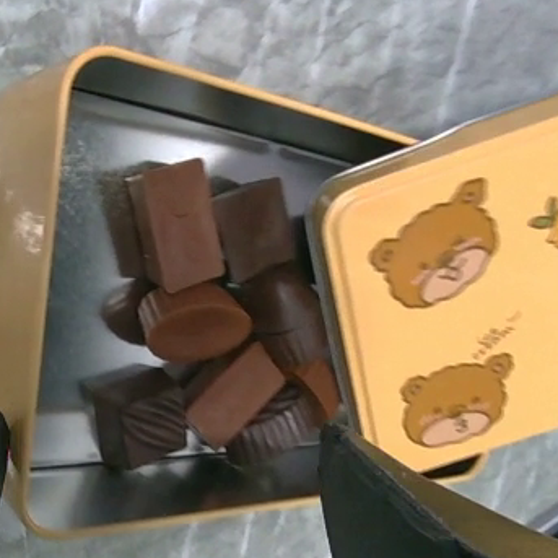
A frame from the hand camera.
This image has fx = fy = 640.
Prompt: If the wrist turned the camera toward the chocolate at pixel x=183, y=257, would it be turning right or left?
Response: left

Prompt: Starting from the middle of the photo, should the arm slide left or right to avoid the gold tin at pixel x=516, y=277?
Response: left

Prompt: Which half of the picture would contain the gold tin at pixel x=516, y=277, right or left, after a flip that keeps the top and bottom edges where they are?
Response: left

